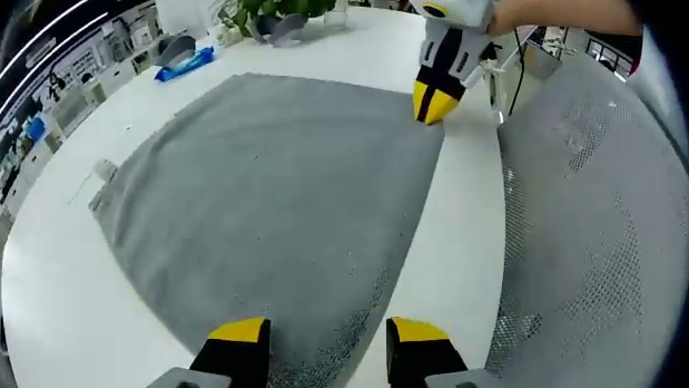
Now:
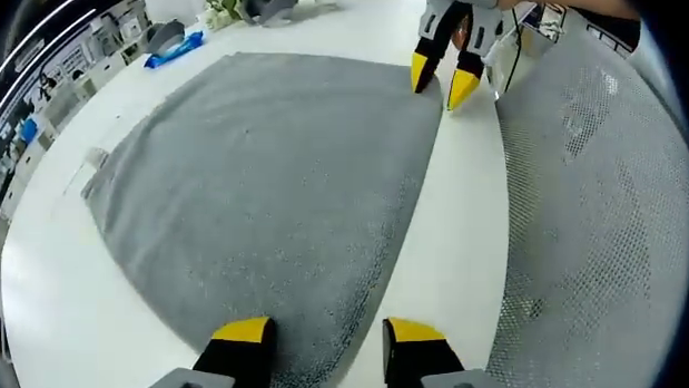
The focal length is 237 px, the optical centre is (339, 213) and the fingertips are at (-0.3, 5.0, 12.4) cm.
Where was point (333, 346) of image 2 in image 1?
[336, 360]
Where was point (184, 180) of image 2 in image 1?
[194, 198]
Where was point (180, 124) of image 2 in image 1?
[191, 142]
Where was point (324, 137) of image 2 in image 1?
[330, 164]
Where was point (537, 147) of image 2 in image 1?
[538, 165]
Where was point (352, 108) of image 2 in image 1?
[357, 136]
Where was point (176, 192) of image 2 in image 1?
[186, 210]
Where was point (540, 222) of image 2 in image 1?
[536, 241]
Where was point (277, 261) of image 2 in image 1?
[283, 283]
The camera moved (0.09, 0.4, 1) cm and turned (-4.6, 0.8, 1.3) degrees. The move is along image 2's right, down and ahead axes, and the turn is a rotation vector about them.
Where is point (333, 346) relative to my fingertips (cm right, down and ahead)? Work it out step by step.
In image 1: (336, 360)
Lens distortion: too large to triangulate
Depth by eye ≈ 11.4 cm
Right of the camera ≈ -0.3 cm
Down from the camera ≈ 7.2 cm
Offset = (right, down, depth) − fingertips = (-0.3, 7.2, 11.4) − (-0.3, 5.0, 12.4) = (0.0, 2.2, -1.0) cm
Between the fingers? no
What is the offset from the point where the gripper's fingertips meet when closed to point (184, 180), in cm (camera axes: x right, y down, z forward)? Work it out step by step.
In image 1: (194, 198)
Lens distortion: too large to triangulate
Depth by eye ≈ 17.4 cm
Right of the camera ≈ -13.6 cm
Down from the camera ≈ -2.9 cm
Offset = (right, down, depth) − fingertips = (-13.6, -2.9, 17.4) − (-0.3, 5.0, 12.4) = (-13.3, -7.9, 5.0) cm
Between the fingers? no
